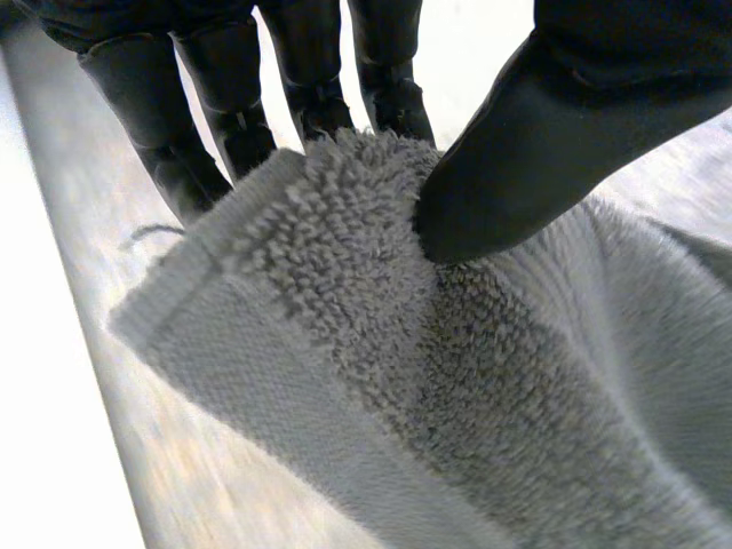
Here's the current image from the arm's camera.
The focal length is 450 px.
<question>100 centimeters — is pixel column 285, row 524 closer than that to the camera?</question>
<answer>yes</answer>
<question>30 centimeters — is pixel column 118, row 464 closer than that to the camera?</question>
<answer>no</answer>
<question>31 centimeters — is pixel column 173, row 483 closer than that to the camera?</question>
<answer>no</answer>
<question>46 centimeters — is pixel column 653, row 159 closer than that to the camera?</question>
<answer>no</answer>
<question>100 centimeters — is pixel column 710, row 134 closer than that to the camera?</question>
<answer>yes</answer>
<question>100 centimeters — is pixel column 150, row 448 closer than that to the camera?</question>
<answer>yes</answer>
